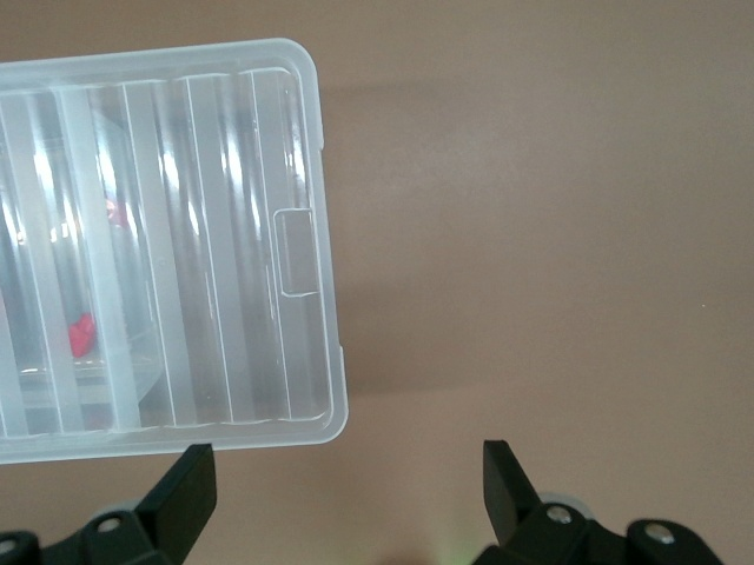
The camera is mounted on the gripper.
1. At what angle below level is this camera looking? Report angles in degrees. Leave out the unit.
82
